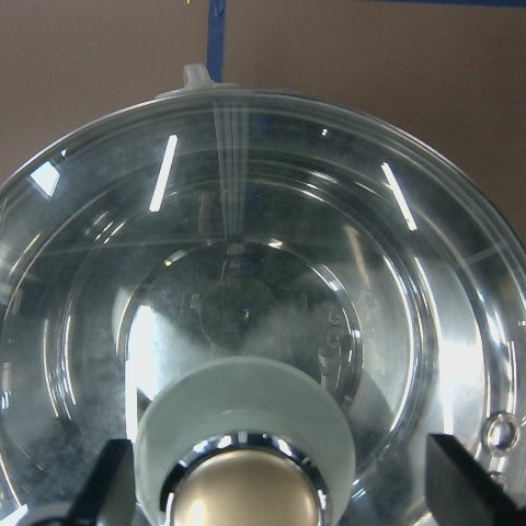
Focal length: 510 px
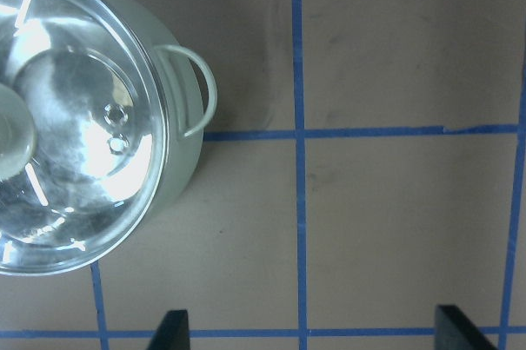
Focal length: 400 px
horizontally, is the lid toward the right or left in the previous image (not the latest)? right
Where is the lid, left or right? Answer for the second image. left
